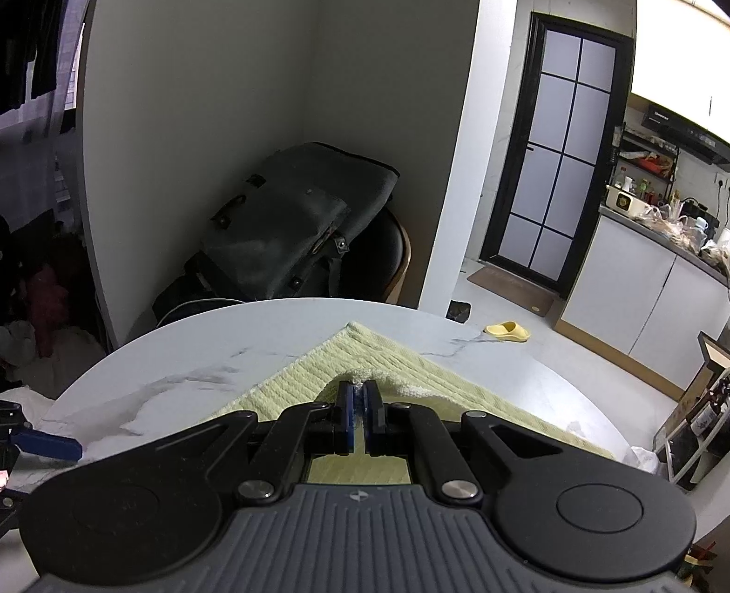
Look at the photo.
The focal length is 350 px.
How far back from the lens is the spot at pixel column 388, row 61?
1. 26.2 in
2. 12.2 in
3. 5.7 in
1
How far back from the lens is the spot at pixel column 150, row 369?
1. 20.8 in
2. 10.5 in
2
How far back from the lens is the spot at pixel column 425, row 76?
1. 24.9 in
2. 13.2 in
1
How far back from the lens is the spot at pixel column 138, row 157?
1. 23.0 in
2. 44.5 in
1
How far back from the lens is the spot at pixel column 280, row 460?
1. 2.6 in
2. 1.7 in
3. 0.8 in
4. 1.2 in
1
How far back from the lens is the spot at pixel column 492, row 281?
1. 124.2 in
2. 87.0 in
2
